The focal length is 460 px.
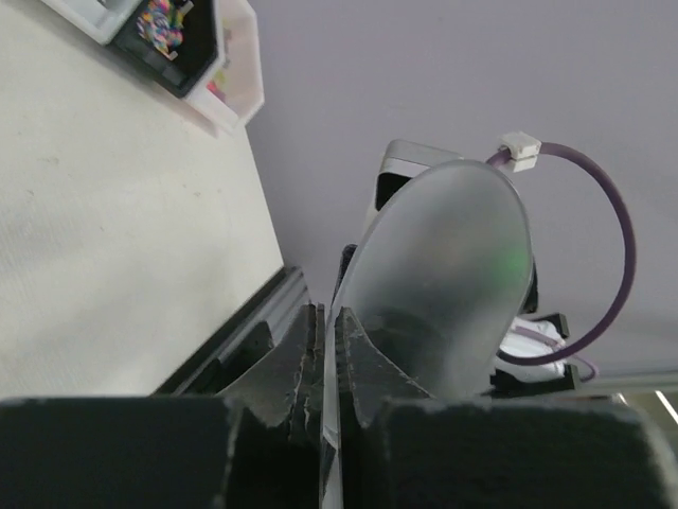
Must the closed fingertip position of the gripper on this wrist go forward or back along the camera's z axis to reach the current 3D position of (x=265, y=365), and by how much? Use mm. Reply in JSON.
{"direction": "back", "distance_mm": 56}

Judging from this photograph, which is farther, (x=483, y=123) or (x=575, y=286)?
(x=575, y=286)

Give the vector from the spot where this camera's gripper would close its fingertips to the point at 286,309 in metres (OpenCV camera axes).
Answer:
(-0.089, 0.075, 0.648)

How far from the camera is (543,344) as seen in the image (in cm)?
51.2

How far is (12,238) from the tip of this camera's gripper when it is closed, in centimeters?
30.5

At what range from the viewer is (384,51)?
73.3cm

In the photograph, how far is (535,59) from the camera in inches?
27.26

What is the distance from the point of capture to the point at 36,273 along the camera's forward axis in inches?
13.78

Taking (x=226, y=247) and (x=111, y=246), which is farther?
(x=226, y=247)

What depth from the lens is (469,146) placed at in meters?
0.757

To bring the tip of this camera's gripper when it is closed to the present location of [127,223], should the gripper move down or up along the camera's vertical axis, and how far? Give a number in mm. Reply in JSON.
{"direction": "up", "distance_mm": 51}

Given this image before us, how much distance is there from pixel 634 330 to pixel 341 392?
2.948ft

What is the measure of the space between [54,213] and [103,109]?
131 millimetres

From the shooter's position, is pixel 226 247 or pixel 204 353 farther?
pixel 226 247

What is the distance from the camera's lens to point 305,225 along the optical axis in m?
0.868

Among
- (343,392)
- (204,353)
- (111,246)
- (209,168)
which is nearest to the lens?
(343,392)

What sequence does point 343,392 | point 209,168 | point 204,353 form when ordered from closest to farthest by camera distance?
point 343,392 < point 204,353 < point 209,168

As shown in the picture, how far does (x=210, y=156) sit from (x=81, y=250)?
0.905 ft

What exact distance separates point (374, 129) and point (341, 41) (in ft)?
0.486

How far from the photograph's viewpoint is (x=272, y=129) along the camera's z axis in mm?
815

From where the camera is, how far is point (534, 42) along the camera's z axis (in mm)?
685

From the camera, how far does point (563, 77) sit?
693 mm

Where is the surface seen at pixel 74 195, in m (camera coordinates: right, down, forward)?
(-0.231, -0.051, 0.398)

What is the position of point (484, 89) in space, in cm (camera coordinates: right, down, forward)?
(22.8, -25.8, 72.2)

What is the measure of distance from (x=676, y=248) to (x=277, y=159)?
0.688 metres

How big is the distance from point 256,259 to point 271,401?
0.659 m

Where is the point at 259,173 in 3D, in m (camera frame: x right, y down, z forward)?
(-0.148, -0.150, 0.852)
